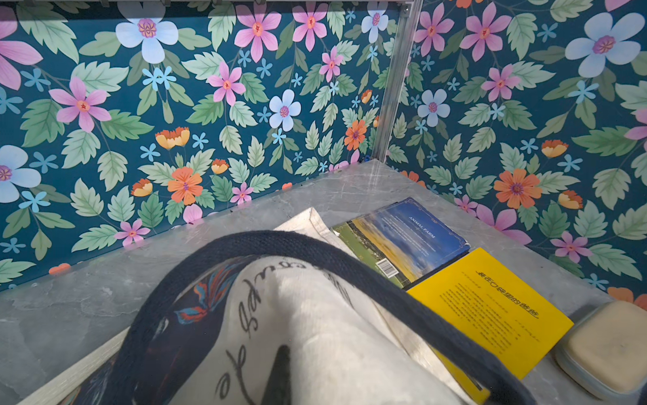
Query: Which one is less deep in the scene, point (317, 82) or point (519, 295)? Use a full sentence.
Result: Comparing point (317, 82) with point (519, 295), the nearer to the camera is point (519, 295).
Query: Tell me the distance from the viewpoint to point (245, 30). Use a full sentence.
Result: The depth of point (245, 30) is 18.6 inches.
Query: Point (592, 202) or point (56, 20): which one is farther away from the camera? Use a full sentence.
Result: Of the two, point (592, 202) and point (56, 20), the farther is point (592, 202).
